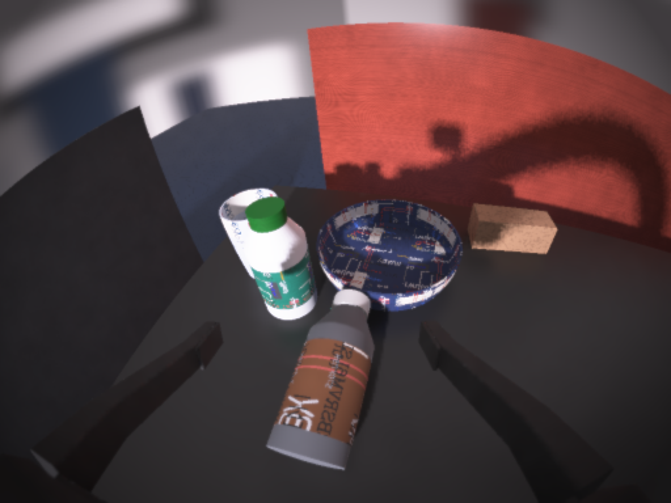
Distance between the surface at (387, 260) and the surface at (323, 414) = 0.18 meters
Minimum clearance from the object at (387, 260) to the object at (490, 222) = 0.03 meters
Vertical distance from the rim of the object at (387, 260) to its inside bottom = 0.03 meters
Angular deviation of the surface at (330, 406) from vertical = 66°
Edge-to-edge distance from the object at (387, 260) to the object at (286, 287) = 0.01 meters
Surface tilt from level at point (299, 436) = 4°
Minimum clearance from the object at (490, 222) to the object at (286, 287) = 0.18 meters
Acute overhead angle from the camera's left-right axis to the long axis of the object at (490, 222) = 11°
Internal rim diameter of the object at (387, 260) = 0.14 meters
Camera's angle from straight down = 48°
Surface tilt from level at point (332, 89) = 90°
